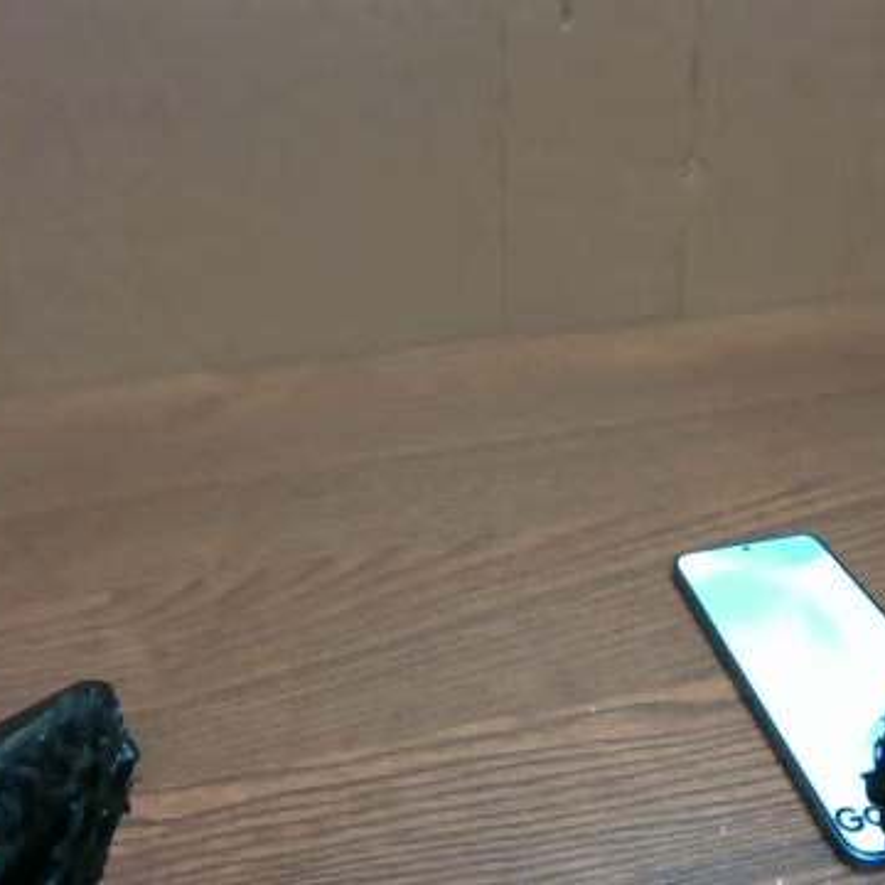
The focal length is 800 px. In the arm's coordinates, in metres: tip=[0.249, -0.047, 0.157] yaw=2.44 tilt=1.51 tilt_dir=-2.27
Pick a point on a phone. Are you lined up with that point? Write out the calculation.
Phone: at (819, 655)
Spot straight below the gripper: below the image
Error right in the image ≈ 0.119 m
Error up in the image ≈ 0.170 m
Image right, in the arm's axes = (cos(yaw), sin(yaw)) = (cos(2.44), sin(2.44)) = (-0.764, 0.645)
Image up, in the arm's axes = (-sin(yaw), cos(yaw)) = (-0.645, -0.764)
Move = error right × image right + error up × image up = 0.119 × (-0.764, 0.645) + 0.170 × (-0.645, -0.764) = (-0.201, -0.053) m
Target = tip + move = (0.249, -0.047) + (-0.201, -0.053) = (0.048, -0.100) m
Length of the move = √((-0.201)² + (-0.053)²) = 0.208 m
Lined up (within 0.02 m)? 0.208 ≥ 0.02, so no
